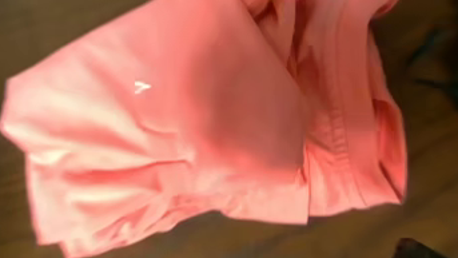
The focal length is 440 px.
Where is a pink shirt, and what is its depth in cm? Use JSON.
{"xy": [214, 107], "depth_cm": 20.6}
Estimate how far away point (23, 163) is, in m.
0.28
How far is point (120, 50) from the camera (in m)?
0.23
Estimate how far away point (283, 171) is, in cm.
19.7
